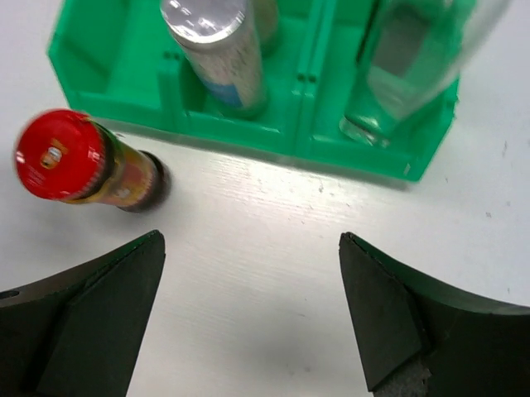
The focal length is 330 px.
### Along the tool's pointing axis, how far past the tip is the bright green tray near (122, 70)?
The bright green tray near (122, 70): 274 millimetres.

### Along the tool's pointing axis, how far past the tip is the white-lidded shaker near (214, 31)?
The white-lidded shaker near (214, 31): 133 millimetres.

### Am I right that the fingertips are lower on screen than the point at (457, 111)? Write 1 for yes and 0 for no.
1.

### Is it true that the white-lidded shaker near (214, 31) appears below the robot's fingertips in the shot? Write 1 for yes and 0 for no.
0.

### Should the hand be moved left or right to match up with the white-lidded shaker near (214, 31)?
Left, as far as I can tell.

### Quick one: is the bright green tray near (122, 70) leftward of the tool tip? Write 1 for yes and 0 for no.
1

